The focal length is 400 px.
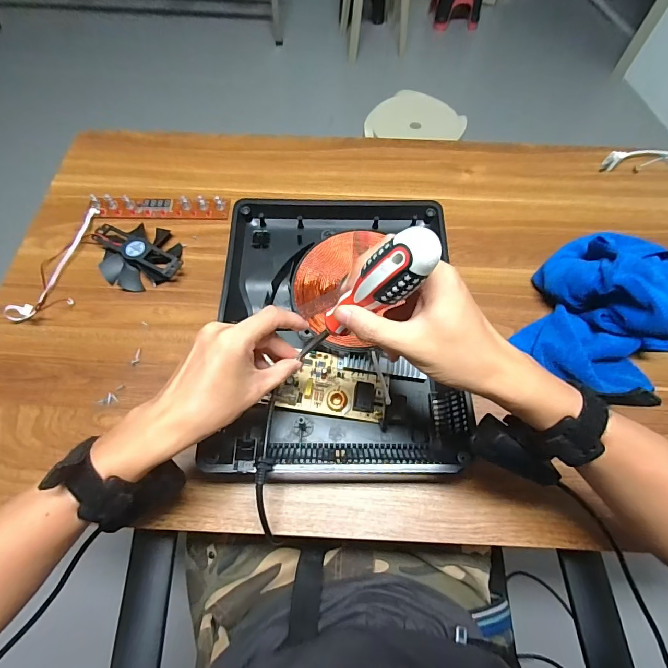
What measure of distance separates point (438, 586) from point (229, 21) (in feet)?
8.576

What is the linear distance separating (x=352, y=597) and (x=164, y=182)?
638 mm

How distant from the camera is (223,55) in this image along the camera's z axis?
217.0cm

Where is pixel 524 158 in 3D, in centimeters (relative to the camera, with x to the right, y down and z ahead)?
(31.0, -28.5, 64.8)

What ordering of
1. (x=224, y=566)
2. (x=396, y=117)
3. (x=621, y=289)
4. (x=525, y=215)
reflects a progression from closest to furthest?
(x=621, y=289)
(x=224, y=566)
(x=525, y=215)
(x=396, y=117)

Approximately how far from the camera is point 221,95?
2280 millimetres

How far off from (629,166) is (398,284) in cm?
64.9

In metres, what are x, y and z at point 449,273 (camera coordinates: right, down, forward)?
(0.079, -0.042, 0.274)

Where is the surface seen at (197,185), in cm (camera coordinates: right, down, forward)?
(-21.4, -23.3, 62.4)

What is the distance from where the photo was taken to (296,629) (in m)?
0.438

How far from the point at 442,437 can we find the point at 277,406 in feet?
0.593

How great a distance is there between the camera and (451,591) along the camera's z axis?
0.508 m

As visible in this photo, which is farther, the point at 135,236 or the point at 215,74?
the point at 215,74

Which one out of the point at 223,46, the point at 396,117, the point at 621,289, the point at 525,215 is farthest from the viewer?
the point at 223,46

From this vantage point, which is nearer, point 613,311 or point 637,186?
point 613,311

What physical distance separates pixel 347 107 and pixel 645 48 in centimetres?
151.7

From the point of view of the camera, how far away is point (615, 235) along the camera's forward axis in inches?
21.78

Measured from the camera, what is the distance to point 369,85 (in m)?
2.226

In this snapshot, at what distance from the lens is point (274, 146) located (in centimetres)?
67.1

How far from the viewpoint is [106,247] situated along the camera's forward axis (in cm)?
54.7

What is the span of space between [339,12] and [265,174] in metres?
2.118

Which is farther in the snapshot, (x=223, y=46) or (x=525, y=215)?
(x=223, y=46)

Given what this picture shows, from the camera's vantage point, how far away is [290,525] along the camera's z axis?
16.02 inches
